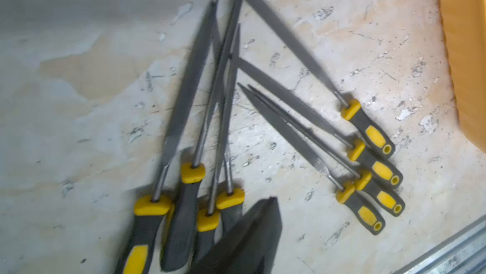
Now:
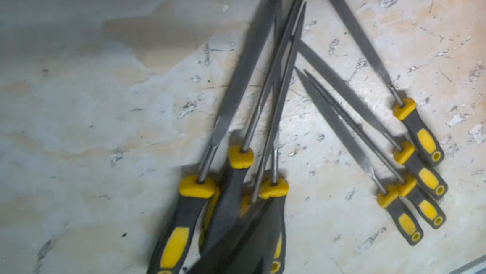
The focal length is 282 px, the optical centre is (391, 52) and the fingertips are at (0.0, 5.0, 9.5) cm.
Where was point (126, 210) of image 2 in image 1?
[83, 237]
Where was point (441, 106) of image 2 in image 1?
[388, 103]
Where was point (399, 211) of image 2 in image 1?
[358, 204]
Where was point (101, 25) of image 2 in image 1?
[38, 66]
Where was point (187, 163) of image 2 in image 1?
[140, 185]
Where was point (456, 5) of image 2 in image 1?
[390, 10]
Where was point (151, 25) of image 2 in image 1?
[89, 61]
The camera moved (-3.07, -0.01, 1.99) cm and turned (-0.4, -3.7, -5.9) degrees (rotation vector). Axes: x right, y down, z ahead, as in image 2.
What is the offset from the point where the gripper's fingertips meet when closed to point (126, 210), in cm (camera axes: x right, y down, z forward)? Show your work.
Same point in image 1: (83, 237)
Lens distortion: small
Without the rotation = (83, 237) rotated by (0.4, 3.7, 5.9) degrees = (106, 193)
Disparity in x = 106 - 126 = -20 px
Pixels from centre = 106 - 391 = -285 px
Depth = (focal length * move right - pixels from centre * move ahead) / disparity = (282 * (-3.07) - (-285) * 1.99) / (-20) = (-865.74 - (-567.15)) / (-20) = -298.59 / (-20) = 14.9 cm
Right of the camera ~ -14.0 cm
Down from the camera ~ 7.8 cm
Offset = (right, down, depth) - fingertips = (-14.0, 7.8, 14.9) - (0.0, 5.0, 9.5) = (-14.0, 2.8, 5.4) cm
Between the fingers? no
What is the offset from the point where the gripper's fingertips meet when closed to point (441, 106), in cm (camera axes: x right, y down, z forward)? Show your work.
Same point in image 1: (388, 103)
Lens distortion: small
Without the rotation = (388, 103) rotated by (0.4, 3.7, 5.9) degrees = (401, 101)
Disparity in x = 401 - 441 = -40 px
Pixels from centre = 401 - 391 = 10 px
Depth = (focal length * move right - pixels from centre * move ahead) / disparity = (282 * (-3.07) - 10 * 1.99) / (-40) = (-865.74 - 19.9) / (-40) = -885.64 / (-40) = 22.1 cm
Right of the camera ~ 3.9 cm
Down from the camera ~ 4.0 cm
Offset = (right, down, depth) - fingertips = (3.9, 4.0, 22.1) - (0.0, 5.0, 9.5) = (3.9, -1.0, 12.6) cm
Between the fingers? no
